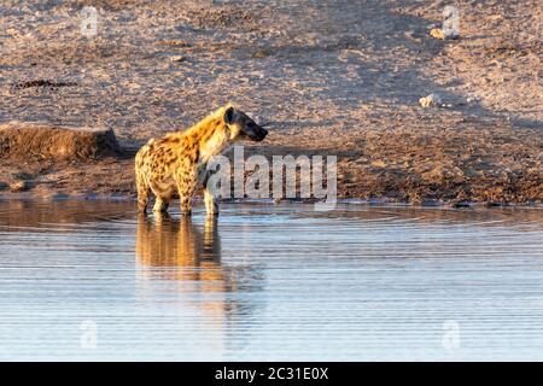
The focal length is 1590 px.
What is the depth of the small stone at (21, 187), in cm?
1623.4
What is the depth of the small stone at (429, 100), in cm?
1904.7
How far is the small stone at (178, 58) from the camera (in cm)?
2043.8
